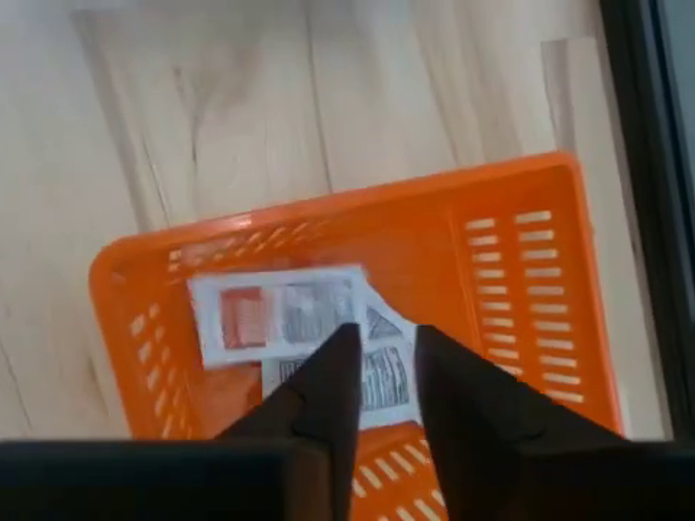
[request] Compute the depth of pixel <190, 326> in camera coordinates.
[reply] 167 millimetres
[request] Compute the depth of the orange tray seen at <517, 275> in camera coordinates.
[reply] 198 millimetres
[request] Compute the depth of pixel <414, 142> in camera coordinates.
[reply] 213 millimetres
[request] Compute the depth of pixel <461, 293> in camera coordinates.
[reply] 217 millimetres
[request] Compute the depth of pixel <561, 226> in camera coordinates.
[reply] 176 millimetres
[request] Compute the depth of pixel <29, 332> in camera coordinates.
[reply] 148 millimetres
